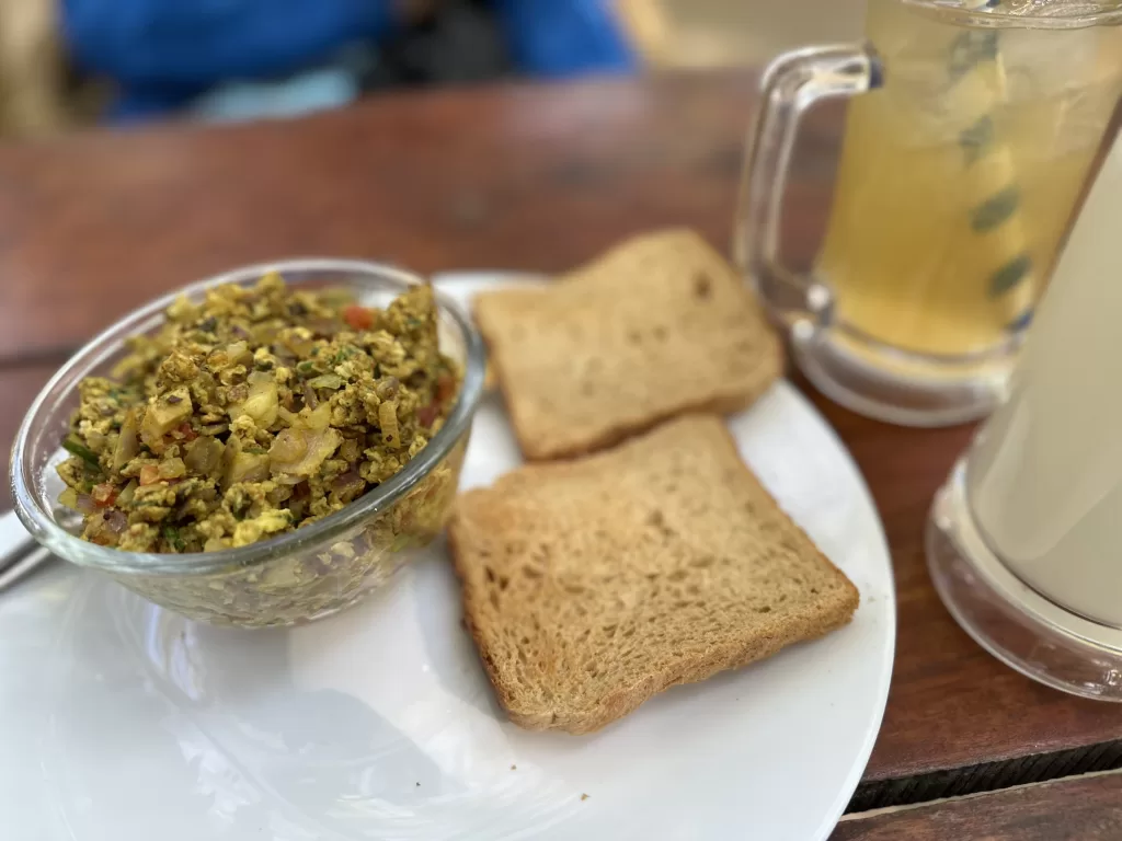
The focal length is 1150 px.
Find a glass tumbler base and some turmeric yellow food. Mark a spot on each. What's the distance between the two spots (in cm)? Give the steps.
Glass tumbler base: at (896, 379), depth: about 39.9 cm
Turmeric yellow food: at (253, 415), depth: about 28.3 cm
Difference across the image: about 19.2 cm
Depth difference = 39.9 - 28.3 = 11.6 cm
Distance = sqrt(difference across the image^2 + depth difference^2) = sqrt(19.2^2 + 11.6^2) = 22.4 cm
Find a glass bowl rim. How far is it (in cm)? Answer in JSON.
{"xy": [286, 540], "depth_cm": 27.1}
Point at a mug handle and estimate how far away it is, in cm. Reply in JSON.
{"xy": [776, 160], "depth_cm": 38.1}
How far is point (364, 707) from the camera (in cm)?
30.2
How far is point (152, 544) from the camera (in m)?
0.277
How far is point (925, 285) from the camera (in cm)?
37.3
